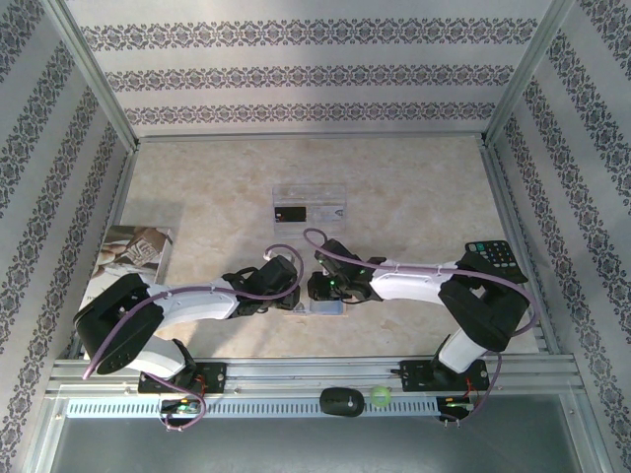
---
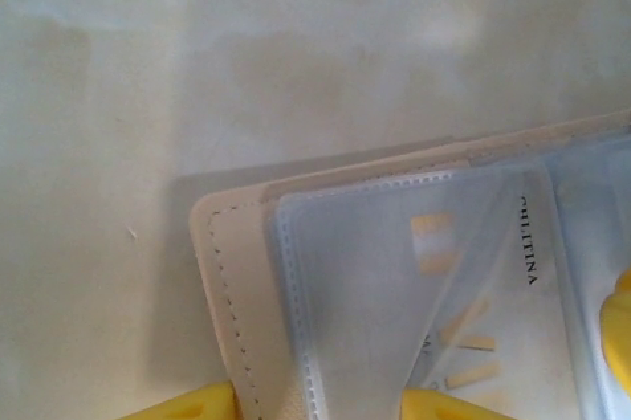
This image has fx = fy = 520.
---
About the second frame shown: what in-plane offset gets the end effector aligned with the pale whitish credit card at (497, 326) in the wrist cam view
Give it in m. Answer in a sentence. Shift it 0.034 meters right and 0.010 meters up.
